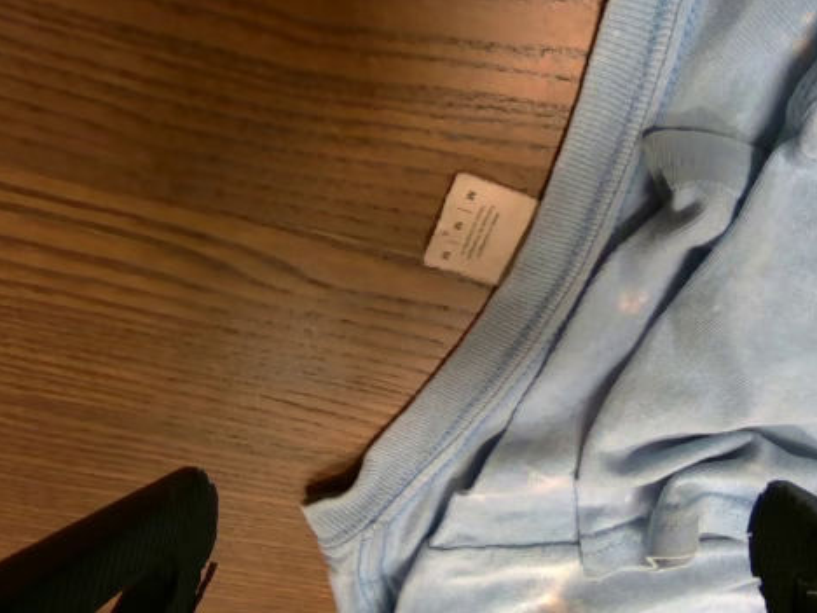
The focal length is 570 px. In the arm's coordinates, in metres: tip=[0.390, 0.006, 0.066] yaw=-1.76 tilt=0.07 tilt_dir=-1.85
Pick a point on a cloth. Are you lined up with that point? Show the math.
Cloth: pixel (762, 318)
Spot straight below the gripper: (467, 303)
Gap right in the image: about 0.086 m
Gap up in the image: about -0.005 m
Image right, in the arm's axes = (cos(yaw), sin(yaw)) = (cos(-1.76), sin(-1.76)) = (-0.188, -0.982)
Image up, in the arm's axes = (-sin(yaw), cos(yaw)) = (0.982, -0.188)
Move = gap right * image right + gap up * image up = 0.086 * (-0.188, -0.982) + (-0.005) * (0.982, -0.188) = (-0.021, -0.084) m
Goal = tip + move = (0.390, 0.006) + (-0.021, -0.084) = (0.369, -0.078) m
Length of the move = sqrt((-0.021)^2 + (-0.084)^2) = 0.087 m
Lined up (within 0.02 m)? 0.087 >= 0.02, so no
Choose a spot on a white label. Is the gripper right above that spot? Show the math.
White label: pixel (487, 210)
Spot straight below the gripper: (467, 303)
Gap right in the image: about 0.006 m
Gap up in the image: about 0.028 m
Image right, in the arm's axes = (cos(yaw), sin(yaw)) = (cos(-1.76), sin(-1.76)) = (-0.188, -0.982)
Image up, in the arm's axes = (-sin(yaw), cos(yaw)) = (0.982, -0.188)
Move = gap right * image right + gap up * image up = 0.006 * (-0.188, -0.982) + 0.028 * (0.982, -0.188) = (0.026, -0.011) m
Goal = tip + move = (0.390, 0.006) + (0.026, -0.011) = (0.416, -0.005) m
Length of the move = sqrt(0.026^2 + (-0.011)^2) = 0.028 m
Lined up (within 0.02 m)? 0.028 >= 0.02, so no
